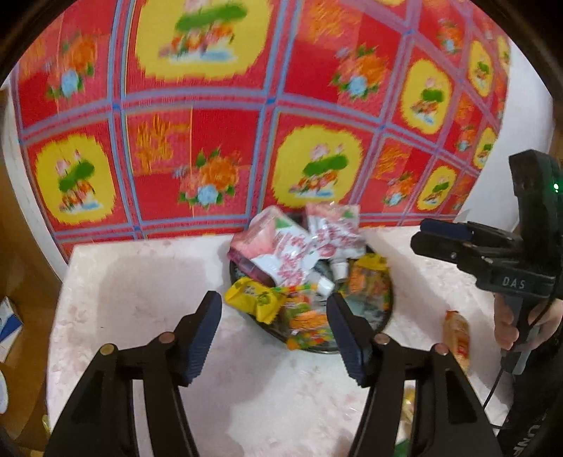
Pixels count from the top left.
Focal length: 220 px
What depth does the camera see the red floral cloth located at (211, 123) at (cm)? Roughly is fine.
17
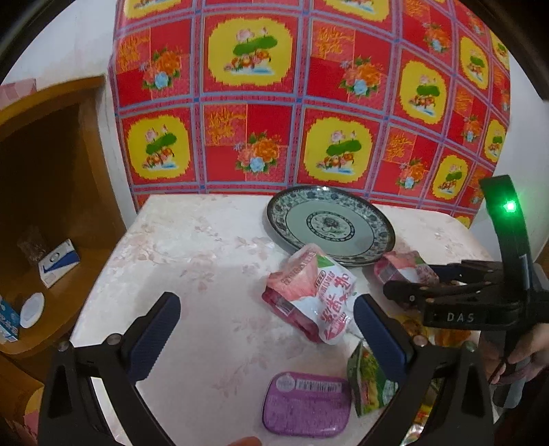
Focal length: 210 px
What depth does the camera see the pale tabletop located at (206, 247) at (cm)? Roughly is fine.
23
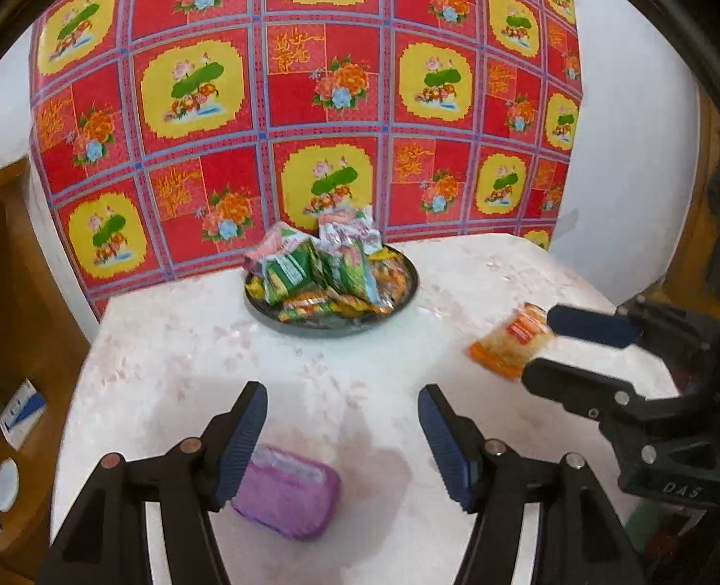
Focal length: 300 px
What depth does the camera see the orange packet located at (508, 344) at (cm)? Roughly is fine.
22
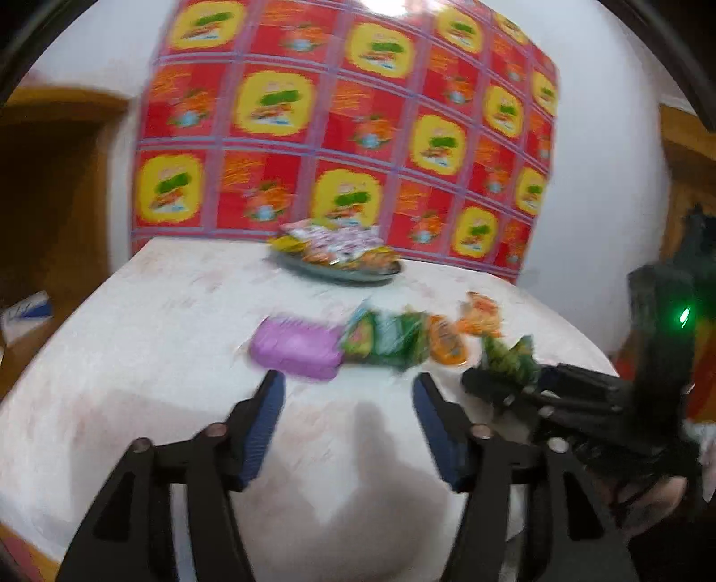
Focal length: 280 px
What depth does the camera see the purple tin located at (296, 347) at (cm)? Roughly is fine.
16
